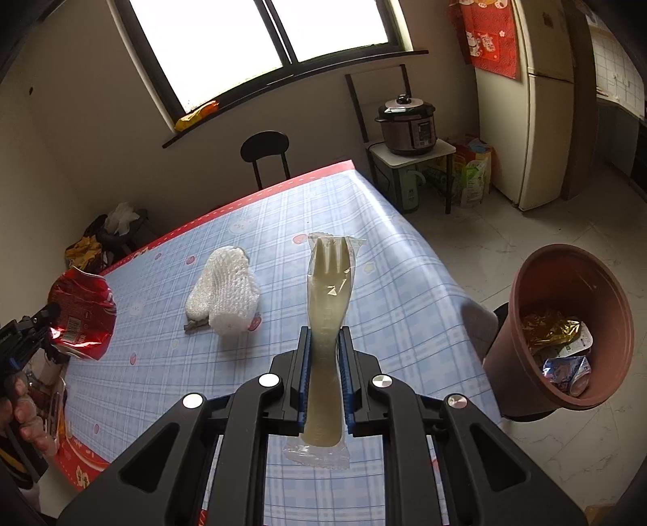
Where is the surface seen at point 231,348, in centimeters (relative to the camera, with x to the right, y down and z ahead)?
(-12.5, 10.9, 31.6)

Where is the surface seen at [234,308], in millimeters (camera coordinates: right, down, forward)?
(-110, 50, 297)

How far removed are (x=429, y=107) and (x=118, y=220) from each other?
1.684 m

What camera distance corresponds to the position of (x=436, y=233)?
49.97 inches

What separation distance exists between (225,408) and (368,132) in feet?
4.943

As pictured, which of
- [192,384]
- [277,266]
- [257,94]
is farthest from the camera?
[257,94]

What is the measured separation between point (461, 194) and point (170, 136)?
5.552 ft

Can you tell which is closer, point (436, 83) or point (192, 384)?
point (192, 384)

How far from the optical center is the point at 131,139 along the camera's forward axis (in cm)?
94.5

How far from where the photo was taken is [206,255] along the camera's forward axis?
0.488 meters

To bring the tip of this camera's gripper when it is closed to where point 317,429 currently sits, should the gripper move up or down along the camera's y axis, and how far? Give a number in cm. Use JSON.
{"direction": "down", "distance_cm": 4.0}

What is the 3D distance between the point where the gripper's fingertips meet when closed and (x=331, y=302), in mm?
20

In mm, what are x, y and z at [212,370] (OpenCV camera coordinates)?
(-152, 139, 302)

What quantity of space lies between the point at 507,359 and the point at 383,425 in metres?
0.316

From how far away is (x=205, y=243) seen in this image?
20.59 inches

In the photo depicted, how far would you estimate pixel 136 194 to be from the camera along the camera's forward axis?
3.838 feet

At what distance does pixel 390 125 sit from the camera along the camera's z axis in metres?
0.971

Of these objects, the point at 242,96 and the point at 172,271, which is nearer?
the point at 172,271

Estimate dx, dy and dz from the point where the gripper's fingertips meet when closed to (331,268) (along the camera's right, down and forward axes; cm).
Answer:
(0.4, -3.7, 0.8)

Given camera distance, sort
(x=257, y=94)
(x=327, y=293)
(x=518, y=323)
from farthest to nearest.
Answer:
1. (x=257, y=94)
2. (x=518, y=323)
3. (x=327, y=293)

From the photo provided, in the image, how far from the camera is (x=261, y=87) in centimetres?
106.7

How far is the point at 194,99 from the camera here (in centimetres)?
102.4

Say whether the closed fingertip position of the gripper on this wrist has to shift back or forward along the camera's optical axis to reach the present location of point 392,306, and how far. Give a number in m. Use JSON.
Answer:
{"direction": "forward", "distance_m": 0.135}

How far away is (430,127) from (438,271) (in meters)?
1.015

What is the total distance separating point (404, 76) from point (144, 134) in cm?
149.5

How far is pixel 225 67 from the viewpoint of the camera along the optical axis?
0.950 m

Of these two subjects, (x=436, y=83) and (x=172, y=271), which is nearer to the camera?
(x=172, y=271)
